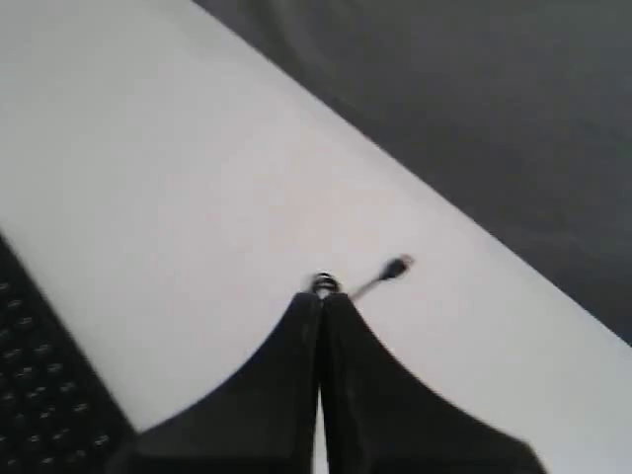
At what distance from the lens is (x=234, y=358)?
41.3 cm

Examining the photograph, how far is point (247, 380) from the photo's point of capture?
7.6 cm

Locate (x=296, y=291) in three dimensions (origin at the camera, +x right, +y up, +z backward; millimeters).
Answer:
(-17, -69, -451)

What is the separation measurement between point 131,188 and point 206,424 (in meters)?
0.467

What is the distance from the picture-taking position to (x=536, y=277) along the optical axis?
1.589ft

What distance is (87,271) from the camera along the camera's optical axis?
44.1 cm

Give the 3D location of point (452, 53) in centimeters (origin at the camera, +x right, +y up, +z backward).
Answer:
(13.3, 15.9, -47.4)

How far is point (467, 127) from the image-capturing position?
51.8 centimetres

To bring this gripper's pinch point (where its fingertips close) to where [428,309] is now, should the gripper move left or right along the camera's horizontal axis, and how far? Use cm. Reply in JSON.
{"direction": "right", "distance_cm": 10.4}

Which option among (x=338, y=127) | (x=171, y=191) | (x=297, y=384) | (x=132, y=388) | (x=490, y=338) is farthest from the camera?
(x=338, y=127)

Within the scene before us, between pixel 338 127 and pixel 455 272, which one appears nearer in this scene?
pixel 455 272

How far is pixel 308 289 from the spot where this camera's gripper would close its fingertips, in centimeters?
33.5

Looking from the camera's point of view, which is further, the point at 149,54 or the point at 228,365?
the point at 149,54

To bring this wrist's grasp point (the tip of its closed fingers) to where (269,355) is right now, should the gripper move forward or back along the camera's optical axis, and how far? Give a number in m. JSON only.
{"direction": "back", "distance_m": 0.035}

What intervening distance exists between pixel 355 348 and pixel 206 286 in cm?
37.5

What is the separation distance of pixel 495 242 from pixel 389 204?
11.4 centimetres

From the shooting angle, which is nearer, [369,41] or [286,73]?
[369,41]

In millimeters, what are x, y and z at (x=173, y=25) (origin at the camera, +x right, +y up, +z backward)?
(-183, 248, -633)

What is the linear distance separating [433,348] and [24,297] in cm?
34.9

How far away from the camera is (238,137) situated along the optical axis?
0.543m

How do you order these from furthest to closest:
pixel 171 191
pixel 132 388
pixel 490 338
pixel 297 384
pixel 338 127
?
pixel 338 127, pixel 171 191, pixel 490 338, pixel 132 388, pixel 297 384

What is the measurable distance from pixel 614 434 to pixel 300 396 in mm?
450

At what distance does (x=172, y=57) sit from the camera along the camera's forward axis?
599mm

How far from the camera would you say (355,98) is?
60.5 cm

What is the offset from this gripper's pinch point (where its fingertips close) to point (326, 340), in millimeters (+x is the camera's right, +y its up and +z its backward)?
(1, 10, 26)

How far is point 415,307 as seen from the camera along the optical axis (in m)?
0.455

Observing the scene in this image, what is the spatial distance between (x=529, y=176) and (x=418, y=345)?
0.213 m
